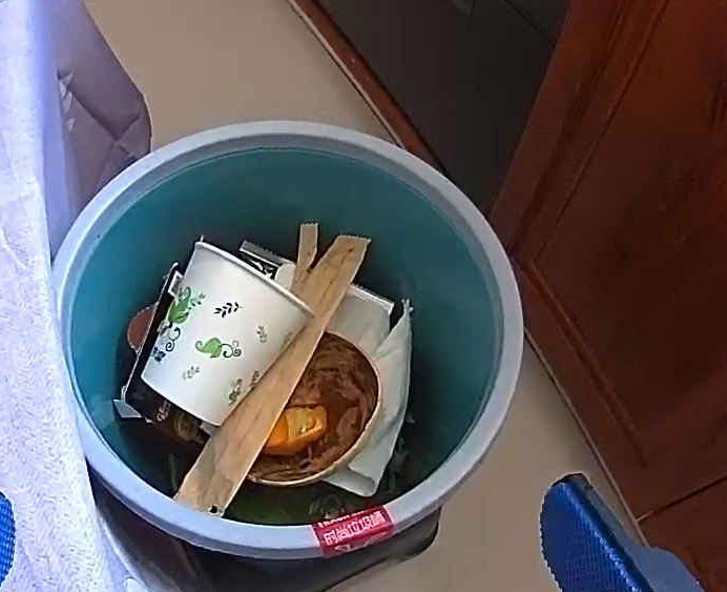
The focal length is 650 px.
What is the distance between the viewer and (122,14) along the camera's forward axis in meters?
1.057

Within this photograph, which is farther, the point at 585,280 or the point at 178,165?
the point at 585,280

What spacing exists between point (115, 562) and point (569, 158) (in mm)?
500

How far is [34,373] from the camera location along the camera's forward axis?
21.4cm

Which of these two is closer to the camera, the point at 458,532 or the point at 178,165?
the point at 178,165

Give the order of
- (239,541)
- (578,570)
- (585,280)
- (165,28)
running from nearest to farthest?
(578,570), (239,541), (585,280), (165,28)

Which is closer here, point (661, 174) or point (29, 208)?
point (29, 208)

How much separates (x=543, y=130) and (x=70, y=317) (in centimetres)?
44.8

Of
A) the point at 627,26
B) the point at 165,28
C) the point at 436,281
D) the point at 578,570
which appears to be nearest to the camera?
the point at 578,570

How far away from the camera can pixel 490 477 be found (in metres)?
0.711

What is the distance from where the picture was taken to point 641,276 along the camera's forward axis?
52.5 centimetres

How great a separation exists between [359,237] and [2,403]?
0.830ft

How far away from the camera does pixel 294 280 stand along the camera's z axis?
411 millimetres

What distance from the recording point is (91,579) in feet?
0.596

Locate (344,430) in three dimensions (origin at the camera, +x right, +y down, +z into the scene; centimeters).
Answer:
(-1.0, 7.7, 36.5)

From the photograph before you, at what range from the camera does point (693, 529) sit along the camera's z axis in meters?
0.537

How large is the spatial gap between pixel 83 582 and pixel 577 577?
0.158m

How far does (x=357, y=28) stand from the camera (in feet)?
2.858

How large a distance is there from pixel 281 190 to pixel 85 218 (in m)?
0.125

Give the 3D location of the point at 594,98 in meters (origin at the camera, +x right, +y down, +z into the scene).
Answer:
(0.196, -0.163, 0.499)

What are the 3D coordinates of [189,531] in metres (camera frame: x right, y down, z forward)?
(-0.069, 0.096, 0.242)

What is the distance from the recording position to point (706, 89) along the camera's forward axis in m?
0.390

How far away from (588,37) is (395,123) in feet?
1.300
